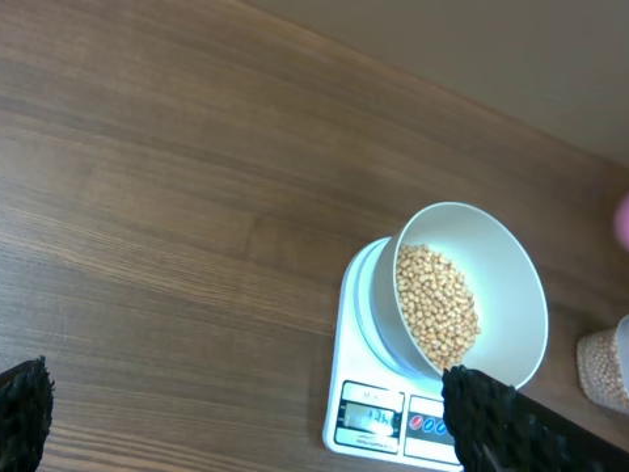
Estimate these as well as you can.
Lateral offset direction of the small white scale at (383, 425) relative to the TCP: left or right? right
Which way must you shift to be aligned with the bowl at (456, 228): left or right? right
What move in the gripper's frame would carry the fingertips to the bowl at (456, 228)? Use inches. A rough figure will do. right by 8 in / down by 4 in / forward by 12 in
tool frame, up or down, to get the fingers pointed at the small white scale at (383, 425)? down
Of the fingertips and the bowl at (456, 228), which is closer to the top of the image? the bowl at (456, 228)
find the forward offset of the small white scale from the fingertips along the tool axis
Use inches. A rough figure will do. 8 in
